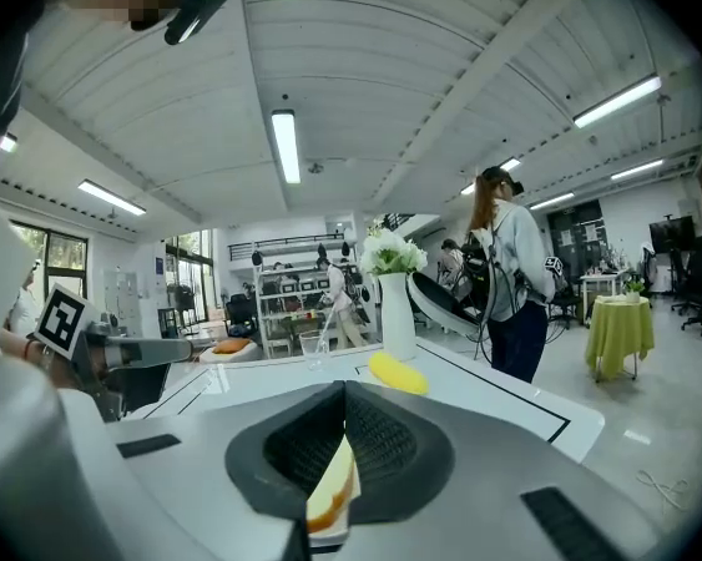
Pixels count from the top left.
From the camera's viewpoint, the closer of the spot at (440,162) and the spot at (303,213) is the spot at (440,162).
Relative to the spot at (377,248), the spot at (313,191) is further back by 3.0m.
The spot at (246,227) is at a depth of 5.7m.
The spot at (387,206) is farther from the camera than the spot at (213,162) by 2.2m.
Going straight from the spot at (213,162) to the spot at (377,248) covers 2.9m.
